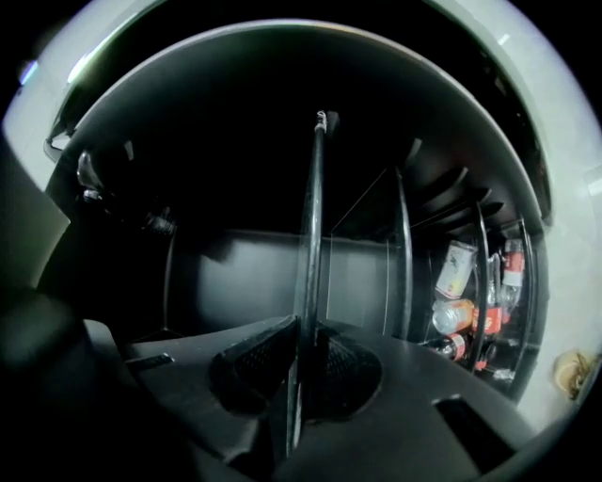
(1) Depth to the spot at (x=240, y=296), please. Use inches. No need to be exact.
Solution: 11 in
